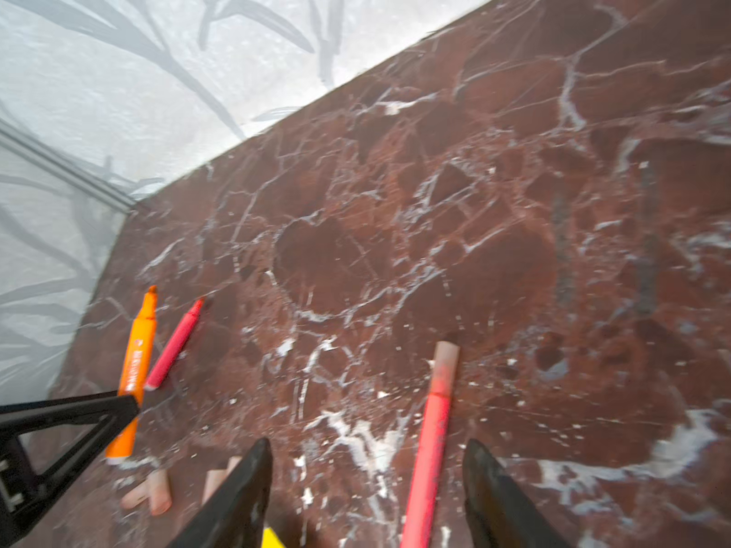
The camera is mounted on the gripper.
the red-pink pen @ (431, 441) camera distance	0.20 meters
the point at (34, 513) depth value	0.18 meters
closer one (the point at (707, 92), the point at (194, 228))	The point at (707, 92)
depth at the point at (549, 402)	0.19 meters
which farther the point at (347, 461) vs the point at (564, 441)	The point at (347, 461)
